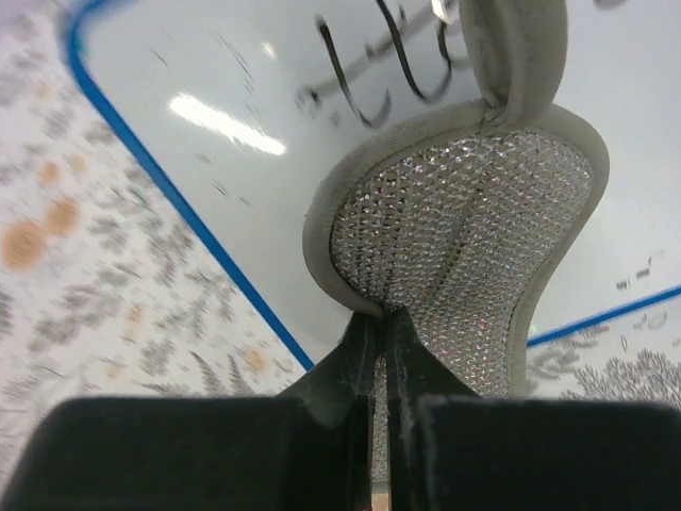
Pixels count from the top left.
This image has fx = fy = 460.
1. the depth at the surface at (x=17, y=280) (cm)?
36.6
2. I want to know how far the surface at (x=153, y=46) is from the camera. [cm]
15.3
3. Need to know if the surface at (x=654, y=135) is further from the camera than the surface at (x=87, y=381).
nope
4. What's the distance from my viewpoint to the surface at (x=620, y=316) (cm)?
23.3
